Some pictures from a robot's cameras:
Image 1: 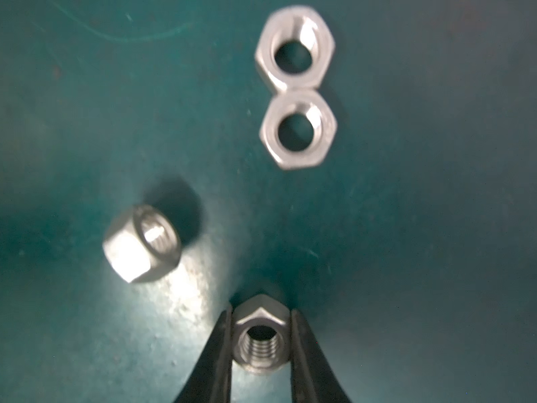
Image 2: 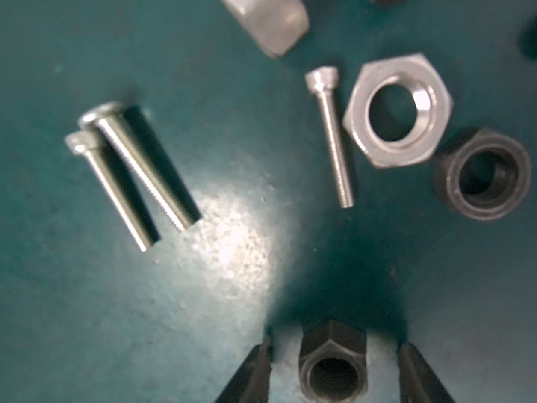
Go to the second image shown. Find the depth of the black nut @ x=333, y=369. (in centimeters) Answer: approx. 9.3 cm
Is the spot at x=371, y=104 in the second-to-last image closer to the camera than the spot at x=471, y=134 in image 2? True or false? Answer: false
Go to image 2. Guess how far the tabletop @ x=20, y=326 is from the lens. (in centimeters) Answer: approx. 12.2 cm
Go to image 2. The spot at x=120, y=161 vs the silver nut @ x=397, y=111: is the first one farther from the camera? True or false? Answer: true
